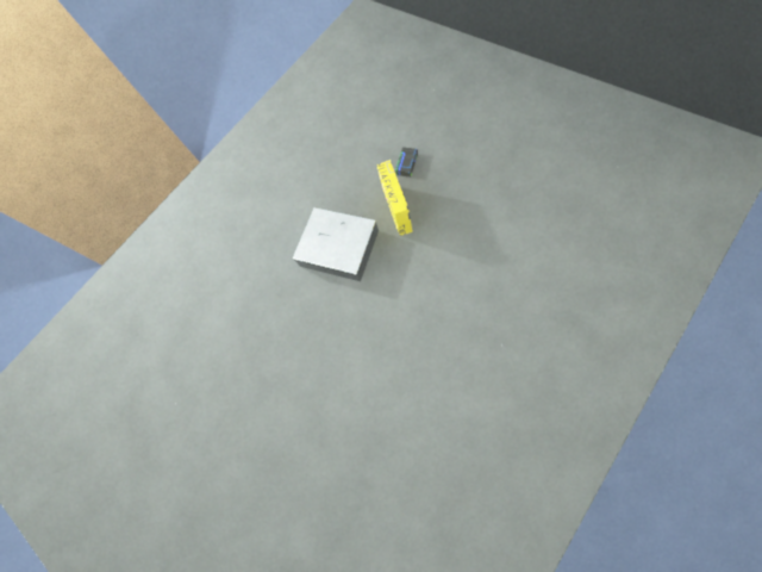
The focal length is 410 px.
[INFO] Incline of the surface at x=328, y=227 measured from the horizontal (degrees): 1°
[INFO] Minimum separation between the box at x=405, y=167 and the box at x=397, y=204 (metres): 0.023 meters
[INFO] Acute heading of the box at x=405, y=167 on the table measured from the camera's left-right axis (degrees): 74°
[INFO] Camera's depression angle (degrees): 67°
